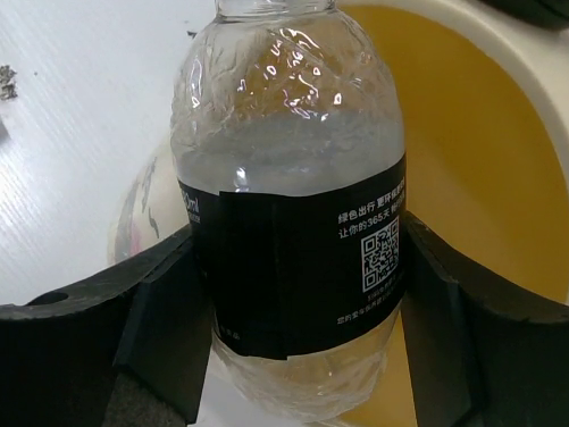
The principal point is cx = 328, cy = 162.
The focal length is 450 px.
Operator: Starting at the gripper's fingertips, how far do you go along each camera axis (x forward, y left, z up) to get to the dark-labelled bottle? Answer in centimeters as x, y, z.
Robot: -5.4, 0.3, 2.1
